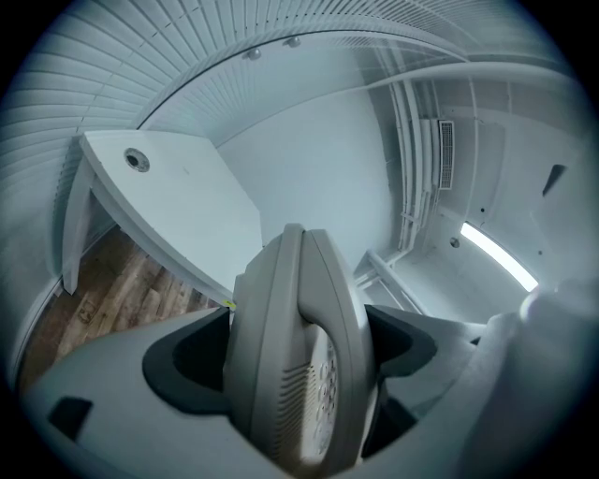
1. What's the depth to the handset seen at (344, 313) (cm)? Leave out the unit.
7.7
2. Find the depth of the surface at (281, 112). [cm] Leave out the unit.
110.5
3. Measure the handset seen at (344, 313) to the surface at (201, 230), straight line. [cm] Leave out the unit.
36.4
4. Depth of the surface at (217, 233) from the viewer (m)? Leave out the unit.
0.377
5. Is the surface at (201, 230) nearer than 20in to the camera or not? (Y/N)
Y
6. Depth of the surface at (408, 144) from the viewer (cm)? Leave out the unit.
132.8
